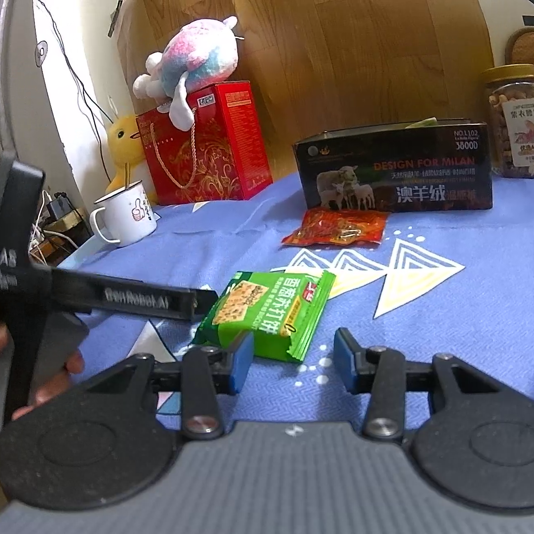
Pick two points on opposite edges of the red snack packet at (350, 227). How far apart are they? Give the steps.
Real size ≈ 7.9 cm
Edge pixels: (299, 227), (385, 227)
Apparent size = 385 - 299 = 86 px
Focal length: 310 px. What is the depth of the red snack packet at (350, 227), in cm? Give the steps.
Distance from the camera = focal length · real size / apparent size = 310 · 7.9 / 86 = 28.5 cm
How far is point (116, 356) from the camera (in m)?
0.20
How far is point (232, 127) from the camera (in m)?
0.43
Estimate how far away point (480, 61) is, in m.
0.32
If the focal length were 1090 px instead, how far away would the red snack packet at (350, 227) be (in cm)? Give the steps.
Distance from the camera = focal length · real size / apparent size = 1090 · 7.9 / 86 = 100.1 cm
